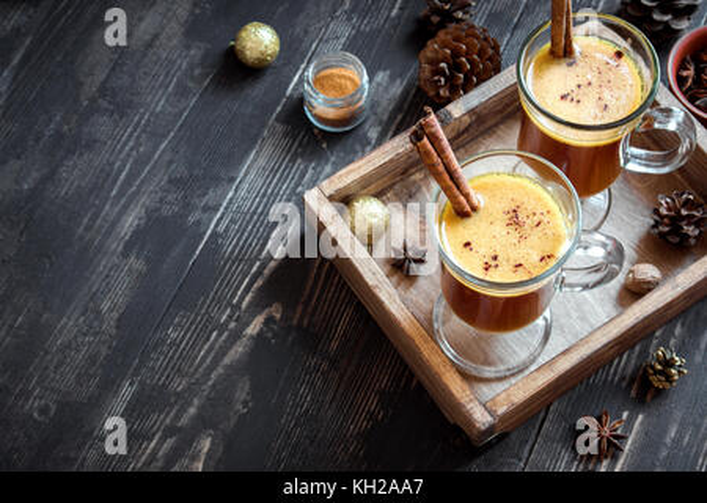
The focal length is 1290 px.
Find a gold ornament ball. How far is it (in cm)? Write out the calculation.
Pixel: (368, 217)
Edges: (365, 195), (371, 244)
Size in the image = sqrt((371 - 365)^2 + (244 - 195)^2) = 49 px
Physical size: about 3.2 cm
Distance = focal length * physical size / size in the image = 1290 * 3.2 / 49 = 84.2 cm
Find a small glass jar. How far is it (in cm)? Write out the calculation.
Pixel: (335, 106)
Edges: (333, 131), (338, 52)
Size in the image = sqrt((338 - 333)^2 + (131 - 52)^2) = 79 px
Physical size: about 5.5 cm
Distance = focal length * physical size / size in the image = 1290 * 5.5 / 79 = 89.8 cm
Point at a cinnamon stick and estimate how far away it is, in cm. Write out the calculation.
Pixel: (448, 156)
Edges: (424, 107), (476, 209)
Size in the image = sqrt((476 - 424)^2 + (209 - 107)^2) = 114 px
Physical size: about 6.5 cm
Distance = focal length * physical size / size in the image = 1290 * 6.5 / 114 = 73.6 cm
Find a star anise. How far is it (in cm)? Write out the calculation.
Pixel: (605, 433)
Edges: (589, 415), (619, 450)
Size in the image = sqrt((619 - 589)^2 + (450 - 415)^2) = 46 px
Physical size: about 3.0 cm
Distance = focal length * physical size / size in the image = 1290 * 3.0 / 46 = 84.1 cm
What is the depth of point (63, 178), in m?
0.91
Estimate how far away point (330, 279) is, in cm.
87.8
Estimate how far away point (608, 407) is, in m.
0.85
